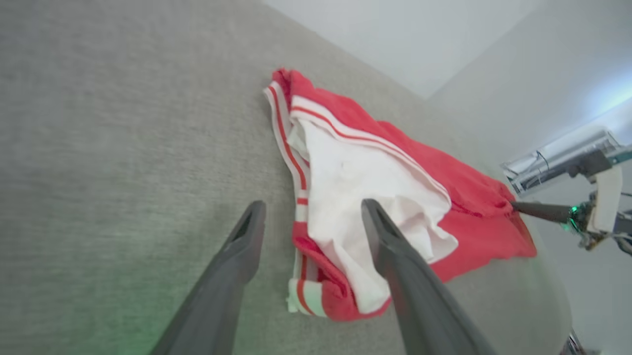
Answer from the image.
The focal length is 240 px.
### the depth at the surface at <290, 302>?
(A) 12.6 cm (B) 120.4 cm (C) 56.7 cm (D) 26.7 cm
(A) 12.6 cm

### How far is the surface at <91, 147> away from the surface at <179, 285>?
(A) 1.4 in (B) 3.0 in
(B) 3.0 in

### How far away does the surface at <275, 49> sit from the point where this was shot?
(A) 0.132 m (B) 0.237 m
(B) 0.237 m

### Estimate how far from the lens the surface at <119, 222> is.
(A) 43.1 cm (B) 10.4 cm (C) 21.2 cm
(B) 10.4 cm

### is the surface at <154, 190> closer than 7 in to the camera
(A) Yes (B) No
(A) Yes

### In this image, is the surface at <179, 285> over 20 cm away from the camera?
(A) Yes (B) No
(B) No

